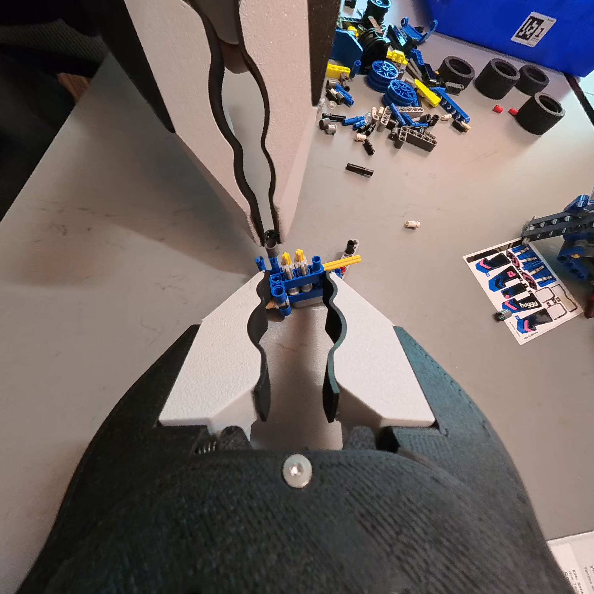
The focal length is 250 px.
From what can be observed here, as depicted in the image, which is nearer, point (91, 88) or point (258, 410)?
point (258, 410)

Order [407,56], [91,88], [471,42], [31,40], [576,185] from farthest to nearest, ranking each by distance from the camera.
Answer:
[471,42], [407,56], [576,185], [31,40], [91,88]

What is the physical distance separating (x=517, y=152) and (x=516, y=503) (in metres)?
0.378

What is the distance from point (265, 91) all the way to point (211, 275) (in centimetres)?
10.2

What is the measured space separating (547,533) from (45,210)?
1.171ft

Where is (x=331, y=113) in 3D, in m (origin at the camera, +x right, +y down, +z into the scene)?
(0.034, -0.182, 0.248)

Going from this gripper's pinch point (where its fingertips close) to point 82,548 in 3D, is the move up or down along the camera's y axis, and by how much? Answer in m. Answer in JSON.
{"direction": "down", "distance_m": 0.055}

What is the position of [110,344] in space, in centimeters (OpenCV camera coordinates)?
(-10.2, 2.6, 13.7)

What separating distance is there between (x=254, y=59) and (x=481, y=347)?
0.215 meters

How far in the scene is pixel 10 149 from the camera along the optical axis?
0.549 ft

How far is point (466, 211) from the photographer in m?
0.232

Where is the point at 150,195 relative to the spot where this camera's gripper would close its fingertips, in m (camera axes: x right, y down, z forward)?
(-0.103, -0.057, 0.022)

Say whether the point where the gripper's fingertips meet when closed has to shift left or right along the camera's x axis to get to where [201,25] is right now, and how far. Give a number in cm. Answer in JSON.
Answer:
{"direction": "left", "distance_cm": 3.4}

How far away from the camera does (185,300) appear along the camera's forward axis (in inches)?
6.04

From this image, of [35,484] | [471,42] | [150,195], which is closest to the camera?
[35,484]

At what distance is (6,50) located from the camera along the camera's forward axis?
24.4 centimetres

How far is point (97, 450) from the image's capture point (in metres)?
0.056

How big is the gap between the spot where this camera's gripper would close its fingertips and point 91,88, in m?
0.229

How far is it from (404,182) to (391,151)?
3.9cm

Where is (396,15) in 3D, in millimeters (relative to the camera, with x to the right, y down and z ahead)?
(142, -402, 355)

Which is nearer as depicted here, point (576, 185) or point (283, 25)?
point (283, 25)

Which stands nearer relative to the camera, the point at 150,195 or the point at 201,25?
the point at 201,25

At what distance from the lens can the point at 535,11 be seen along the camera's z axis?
0.331m

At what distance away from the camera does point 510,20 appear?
34.0cm

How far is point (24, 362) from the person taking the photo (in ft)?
0.414

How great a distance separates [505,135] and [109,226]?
0.418 meters

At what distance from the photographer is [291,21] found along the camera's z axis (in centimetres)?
9.0
